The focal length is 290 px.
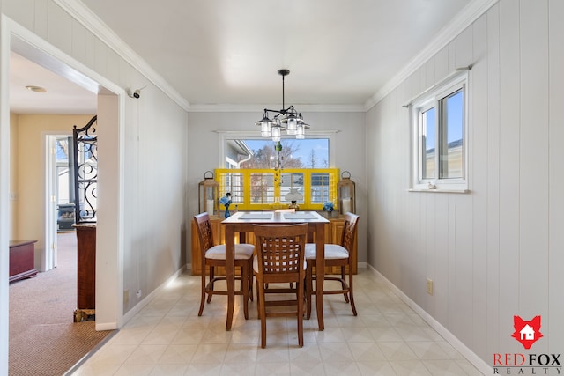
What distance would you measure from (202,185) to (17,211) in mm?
2876

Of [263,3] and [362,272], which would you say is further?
[362,272]

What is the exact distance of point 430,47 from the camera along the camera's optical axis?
2.54 metres

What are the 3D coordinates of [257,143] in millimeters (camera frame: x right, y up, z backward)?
(-383, 710, -4605)

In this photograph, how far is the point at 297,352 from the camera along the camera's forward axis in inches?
85.7

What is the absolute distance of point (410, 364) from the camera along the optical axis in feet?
6.61

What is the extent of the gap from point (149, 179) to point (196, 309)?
1460mm

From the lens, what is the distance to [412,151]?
2.99 m

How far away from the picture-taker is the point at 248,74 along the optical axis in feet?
10.6

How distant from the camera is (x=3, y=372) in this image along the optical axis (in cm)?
151

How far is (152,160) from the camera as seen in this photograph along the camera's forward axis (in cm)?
322

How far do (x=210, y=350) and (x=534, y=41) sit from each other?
2.83 m

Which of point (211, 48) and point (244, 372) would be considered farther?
point (211, 48)

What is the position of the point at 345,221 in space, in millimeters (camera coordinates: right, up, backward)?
(684, -359, -3121)

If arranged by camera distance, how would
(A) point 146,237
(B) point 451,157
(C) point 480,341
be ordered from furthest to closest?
(A) point 146,237 → (B) point 451,157 → (C) point 480,341

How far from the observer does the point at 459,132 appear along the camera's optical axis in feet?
7.61

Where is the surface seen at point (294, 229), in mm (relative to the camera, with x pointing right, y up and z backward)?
(98, -317, -2230)

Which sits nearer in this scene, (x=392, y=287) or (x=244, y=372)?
(x=244, y=372)

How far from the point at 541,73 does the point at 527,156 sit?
42cm

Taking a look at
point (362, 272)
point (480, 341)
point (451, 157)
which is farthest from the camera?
point (362, 272)

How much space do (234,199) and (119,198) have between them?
6.95 feet

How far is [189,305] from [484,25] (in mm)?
3451

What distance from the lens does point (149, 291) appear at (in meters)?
3.14
